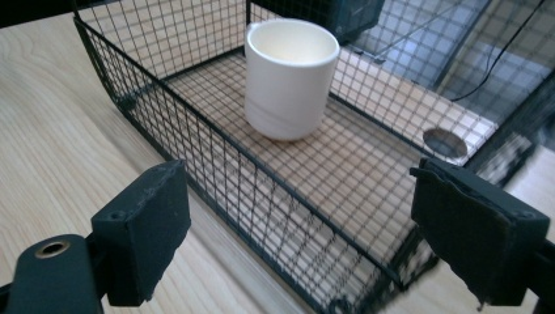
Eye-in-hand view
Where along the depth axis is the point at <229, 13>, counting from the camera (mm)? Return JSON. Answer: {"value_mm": 495}
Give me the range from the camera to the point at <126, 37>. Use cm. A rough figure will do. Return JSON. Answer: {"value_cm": 42}
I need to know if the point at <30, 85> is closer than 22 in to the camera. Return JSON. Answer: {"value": true}
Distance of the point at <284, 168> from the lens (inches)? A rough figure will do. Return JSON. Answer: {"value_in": 11}
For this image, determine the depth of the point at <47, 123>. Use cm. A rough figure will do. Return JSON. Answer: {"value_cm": 30}
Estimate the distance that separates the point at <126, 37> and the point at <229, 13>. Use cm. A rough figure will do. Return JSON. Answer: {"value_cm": 17}
